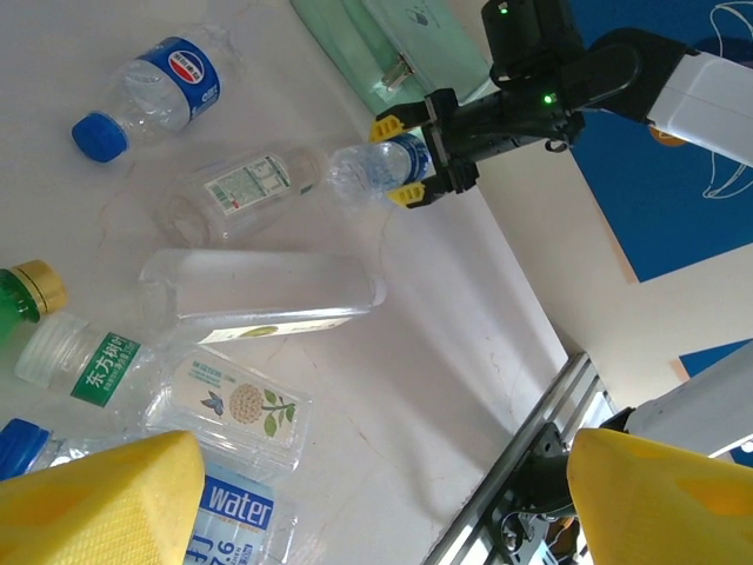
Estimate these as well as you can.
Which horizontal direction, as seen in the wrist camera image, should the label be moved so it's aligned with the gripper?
right
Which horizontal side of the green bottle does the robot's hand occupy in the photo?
right
